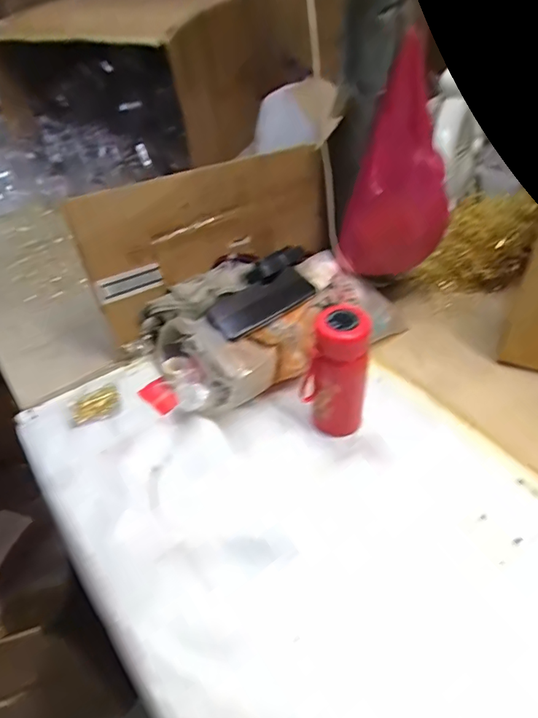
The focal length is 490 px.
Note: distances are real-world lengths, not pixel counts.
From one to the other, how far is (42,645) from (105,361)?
1.500ft

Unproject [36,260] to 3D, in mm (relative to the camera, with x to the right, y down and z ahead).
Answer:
(-518, -219, 1097)

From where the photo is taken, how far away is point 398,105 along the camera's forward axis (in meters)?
0.657

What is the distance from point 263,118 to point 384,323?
0.838m

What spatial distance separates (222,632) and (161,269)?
1.729 feet

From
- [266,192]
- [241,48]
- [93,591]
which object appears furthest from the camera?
[241,48]

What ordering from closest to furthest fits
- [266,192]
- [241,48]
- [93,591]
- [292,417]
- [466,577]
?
1. [93,591]
2. [466,577]
3. [292,417]
4. [266,192]
5. [241,48]

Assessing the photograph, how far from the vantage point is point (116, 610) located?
52.3 centimetres

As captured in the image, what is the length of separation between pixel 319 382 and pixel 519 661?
379mm

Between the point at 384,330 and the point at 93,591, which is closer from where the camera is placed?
the point at 93,591

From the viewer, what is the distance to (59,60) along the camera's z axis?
47.51 inches

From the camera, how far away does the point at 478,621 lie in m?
0.577

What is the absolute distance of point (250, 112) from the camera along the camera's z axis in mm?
1525

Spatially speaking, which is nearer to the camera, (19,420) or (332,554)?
(332,554)

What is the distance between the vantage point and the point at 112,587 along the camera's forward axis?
53.8 cm

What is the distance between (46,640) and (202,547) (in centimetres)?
40.3

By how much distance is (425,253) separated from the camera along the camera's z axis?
0.804 meters

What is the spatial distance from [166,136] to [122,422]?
0.924 m

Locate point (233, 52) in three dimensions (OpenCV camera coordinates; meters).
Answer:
(-0.096, -0.818, 1.316)

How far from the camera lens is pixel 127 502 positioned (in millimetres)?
605

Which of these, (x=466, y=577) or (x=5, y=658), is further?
(x=5, y=658)

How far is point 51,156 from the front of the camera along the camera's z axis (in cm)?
134.7

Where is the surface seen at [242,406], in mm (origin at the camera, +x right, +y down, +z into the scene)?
(-38, 69, 713)
